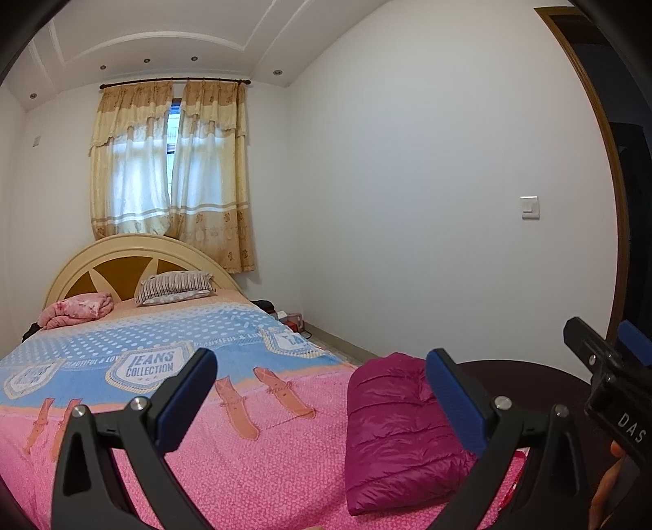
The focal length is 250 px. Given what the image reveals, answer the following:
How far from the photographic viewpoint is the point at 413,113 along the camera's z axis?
3.507 ft

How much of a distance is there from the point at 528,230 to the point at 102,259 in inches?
102.91

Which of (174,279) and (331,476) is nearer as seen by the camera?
(331,476)

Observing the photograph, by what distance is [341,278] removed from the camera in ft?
6.153

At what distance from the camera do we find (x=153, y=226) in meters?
1.719

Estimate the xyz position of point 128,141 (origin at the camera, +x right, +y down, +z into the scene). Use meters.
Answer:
(-1.623, -1.172, 1.455)

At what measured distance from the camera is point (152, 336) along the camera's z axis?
2.996ft

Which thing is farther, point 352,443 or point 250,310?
point 250,310

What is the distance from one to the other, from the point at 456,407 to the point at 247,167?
2.445m

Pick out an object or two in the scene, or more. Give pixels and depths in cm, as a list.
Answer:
- bed (253,481): 25.5 cm
- jacket (391,440): 24.7 cm

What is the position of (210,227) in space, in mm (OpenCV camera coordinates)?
(-915, -428, 2002)

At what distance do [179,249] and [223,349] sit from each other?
53.94 inches

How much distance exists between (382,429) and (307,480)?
129 mm

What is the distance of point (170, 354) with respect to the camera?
77.2 cm

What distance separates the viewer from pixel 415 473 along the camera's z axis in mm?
187

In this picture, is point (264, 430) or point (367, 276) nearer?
point (264, 430)

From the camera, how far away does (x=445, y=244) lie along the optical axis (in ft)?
3.555

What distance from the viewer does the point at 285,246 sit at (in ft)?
7.927
